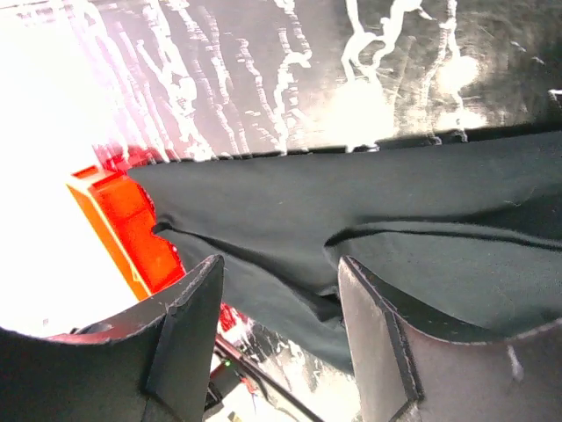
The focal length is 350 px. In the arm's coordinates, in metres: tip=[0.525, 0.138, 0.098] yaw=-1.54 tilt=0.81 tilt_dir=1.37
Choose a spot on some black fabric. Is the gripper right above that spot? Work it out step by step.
Black fabric: at (479, 202)
Where the gripper would land: (389, 179)
Offset right in the image ~ 0.047 m
Offset up in the image ~ 0.010 m (measured parallel to the ground, though from here the point appears below the landing spot)
Image right, in the arm's axes = (cos(yaw), sin(yaw)) = (cos(-1.54), sin(-1.54)) = (0.031, -1.000)
Image up, in the arm's axes = (-sin(yaw), cos(yaw)) = (1.000, 0.031)
Move = offset right * image right + offset up * image up = 0.047 * (0.031, -1.000) + 0.010 * (1.000, 0.031) = (0.011, -0.047) m
Goal = tip + move = (0.525, 0.138) + (0.011, -0.047) = (0.536, 0.091) m
Distance to move = sqrt(0.011**2 + (-0.047)**2) = 0.048 m
Lined up (within 0.02 m)? 0.048 >= 0.02, so no
